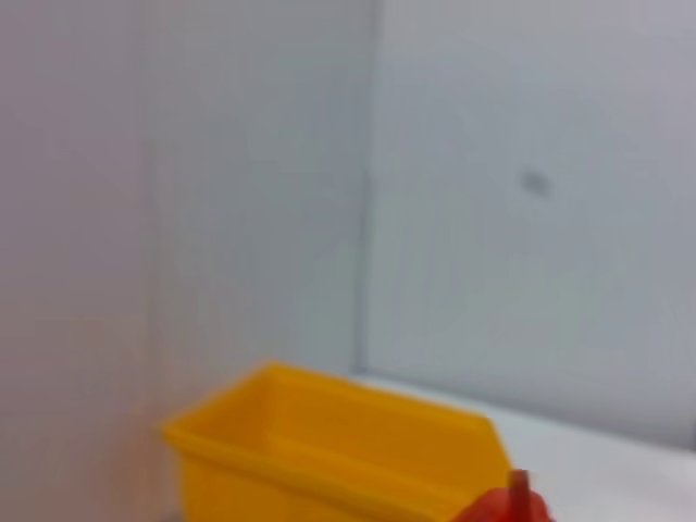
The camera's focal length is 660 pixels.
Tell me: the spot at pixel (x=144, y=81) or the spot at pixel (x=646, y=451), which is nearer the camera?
The spot at pixel (x=144, y=81).

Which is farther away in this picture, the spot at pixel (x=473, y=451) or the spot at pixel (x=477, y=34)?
The spot at pixel (x=477, y=34).

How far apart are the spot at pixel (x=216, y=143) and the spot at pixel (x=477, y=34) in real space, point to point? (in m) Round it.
0.38 meters.

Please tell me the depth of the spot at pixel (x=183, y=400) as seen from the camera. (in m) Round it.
0.51 meters.

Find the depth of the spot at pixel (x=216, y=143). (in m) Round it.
0.50 meters.

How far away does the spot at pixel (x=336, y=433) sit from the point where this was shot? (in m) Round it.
0.53 meters.

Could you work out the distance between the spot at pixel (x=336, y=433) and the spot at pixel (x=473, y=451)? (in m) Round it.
0.11 meters.

